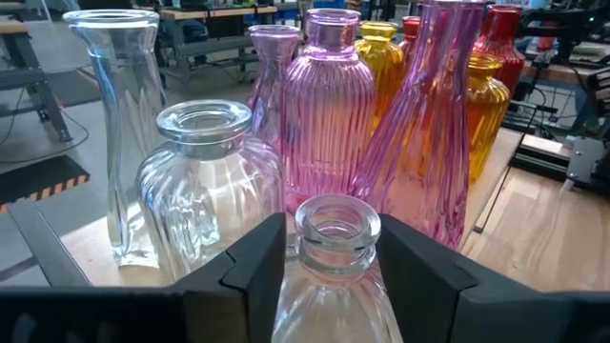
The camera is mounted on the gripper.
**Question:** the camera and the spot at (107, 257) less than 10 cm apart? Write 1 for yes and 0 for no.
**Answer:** 0

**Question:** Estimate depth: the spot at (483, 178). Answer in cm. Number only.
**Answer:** 27

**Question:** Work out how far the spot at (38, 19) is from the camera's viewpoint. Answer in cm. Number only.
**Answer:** 459

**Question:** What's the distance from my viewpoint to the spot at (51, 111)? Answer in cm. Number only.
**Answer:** 234

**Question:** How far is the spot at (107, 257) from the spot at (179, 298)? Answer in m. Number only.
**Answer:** 0.18

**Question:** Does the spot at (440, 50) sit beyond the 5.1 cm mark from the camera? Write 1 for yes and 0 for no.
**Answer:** 1

